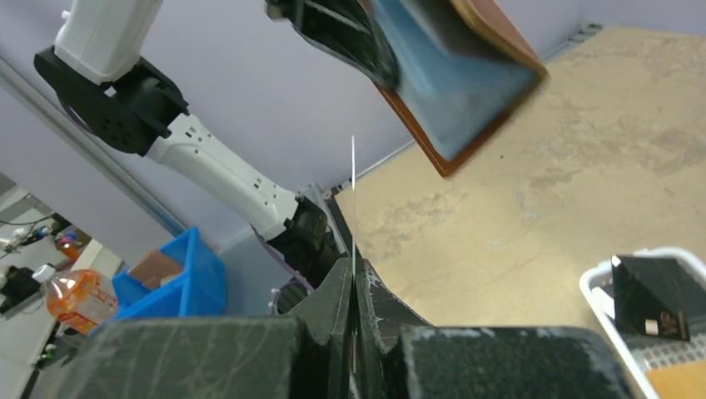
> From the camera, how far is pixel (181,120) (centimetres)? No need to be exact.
The depth is 44 centimetres.
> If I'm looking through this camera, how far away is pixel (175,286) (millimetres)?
That's 598 millimetres.
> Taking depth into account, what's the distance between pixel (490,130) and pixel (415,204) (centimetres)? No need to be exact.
~48 centimetres
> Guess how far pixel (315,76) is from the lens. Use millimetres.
Close to 726 millimetres.
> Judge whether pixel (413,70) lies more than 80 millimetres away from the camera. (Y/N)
Y
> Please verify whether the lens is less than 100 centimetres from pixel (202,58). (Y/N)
Y
